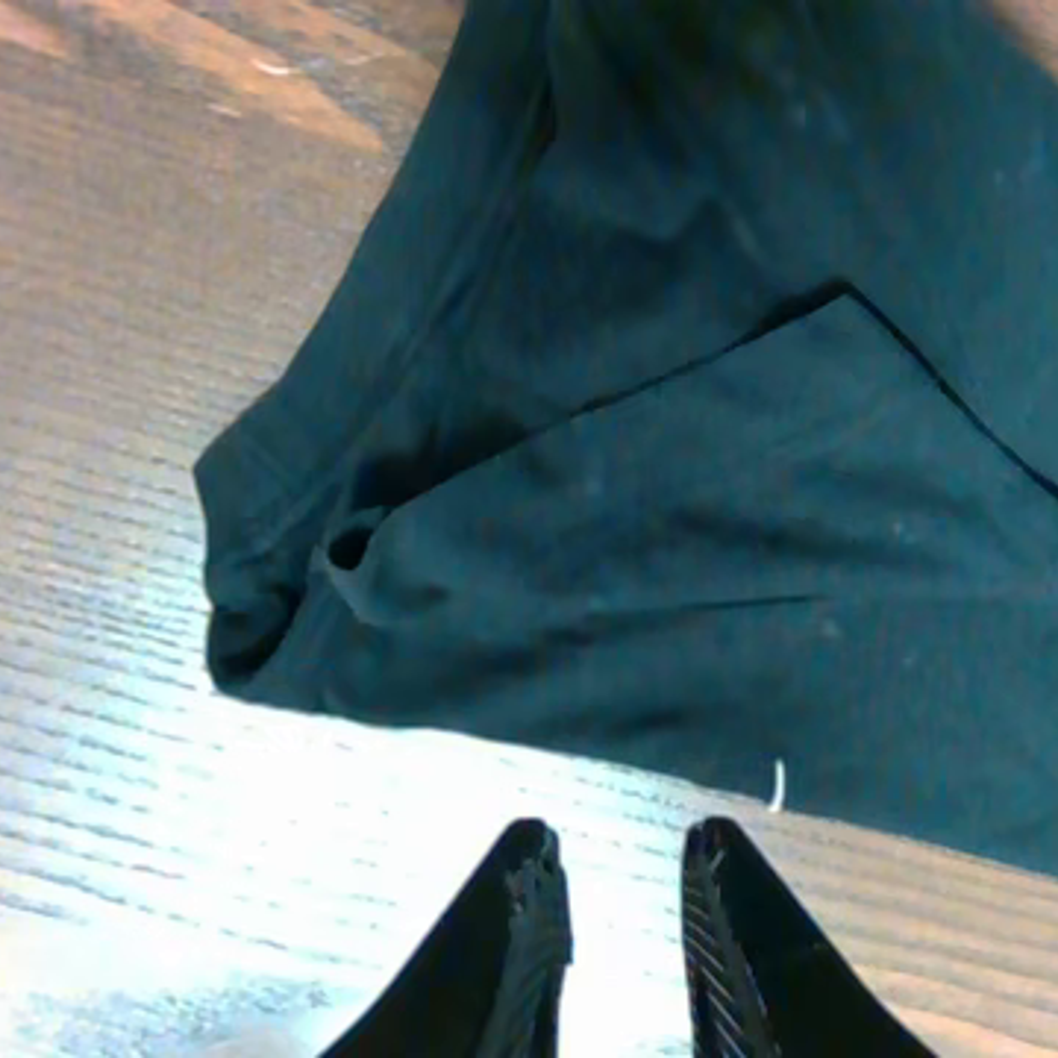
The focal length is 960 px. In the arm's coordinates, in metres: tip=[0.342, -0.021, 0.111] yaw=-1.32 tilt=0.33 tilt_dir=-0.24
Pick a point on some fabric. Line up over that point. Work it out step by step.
Fabric: at (797, 445)
Going straight down, the gripper lands at: (534, 595)
Offset right in the image ≈ 0.059 m
Offset up in the image ≈ 0.032 m
Image right, in the arm's axes = (cos(yaw), sin(yaw)) = (cos(-1.32), sin(-1.32)) = (0.248, -0.969)
Image up, in the arm's axes = (-sin(yaw), cos(yaw)) = (0.969, 0.248)
Move = offset right × image right + offset up × image up = 0.059 × (0.248, -0.969) + 0.032 × (0.969, 0.248) = (0.046, -0.049) m
Goal = tip + move = (0.342, -0.021) + (0.046, -0.049) = (0.388, -0.070) m
Distance to move = √(0.046² + (-0.049)²) = 0.067 m
Lined up to begin with (within 0.02 m)? 0.067 ≥ 0.02, so no
